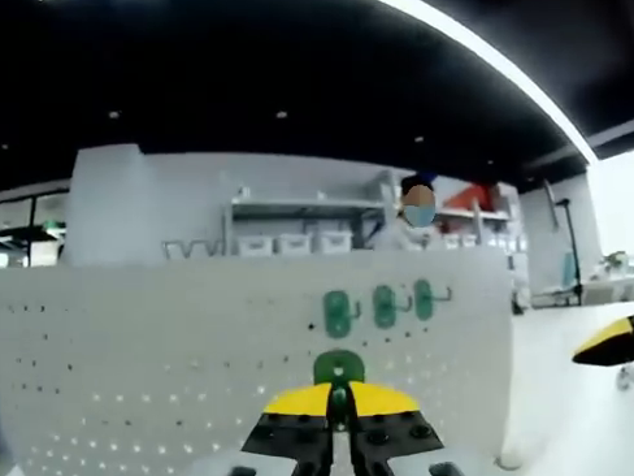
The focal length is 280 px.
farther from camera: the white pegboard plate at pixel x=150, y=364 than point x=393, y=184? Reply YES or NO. NO
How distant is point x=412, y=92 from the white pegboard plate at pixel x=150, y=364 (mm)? about 2800 millimetres
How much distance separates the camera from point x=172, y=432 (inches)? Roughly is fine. about 7 inches
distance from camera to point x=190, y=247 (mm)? about 2400 millimetres
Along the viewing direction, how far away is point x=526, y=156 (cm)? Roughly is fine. about 341 centimetres
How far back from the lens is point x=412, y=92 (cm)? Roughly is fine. about 229 centimetres
